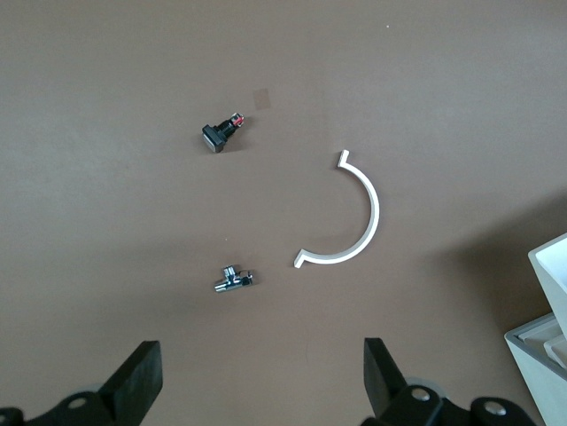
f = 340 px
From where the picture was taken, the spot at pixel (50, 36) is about 51.4 centimeters away.
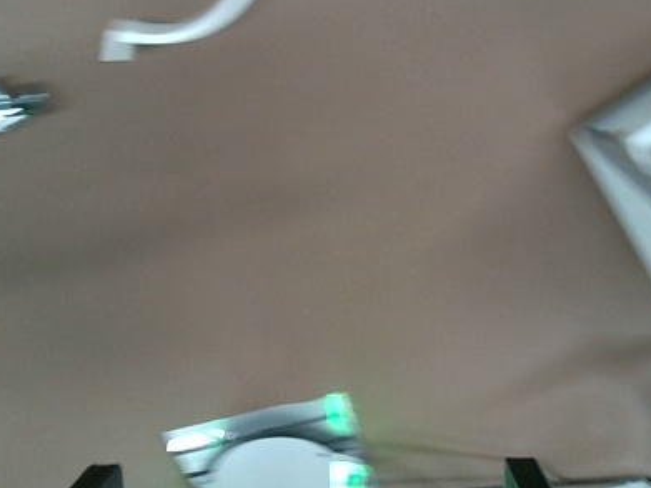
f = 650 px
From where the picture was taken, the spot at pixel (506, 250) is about 58.4 centimeters away.
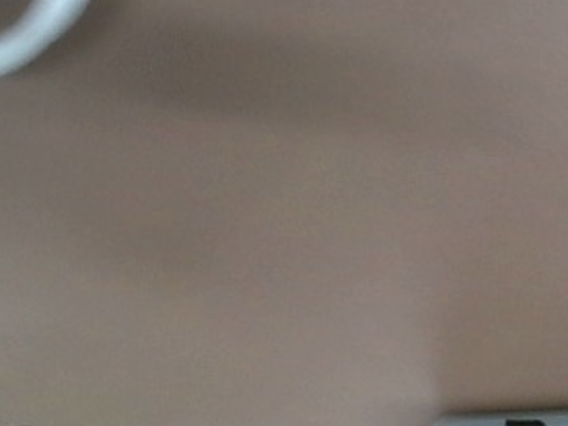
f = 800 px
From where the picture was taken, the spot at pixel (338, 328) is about 42.3 centimeters away.
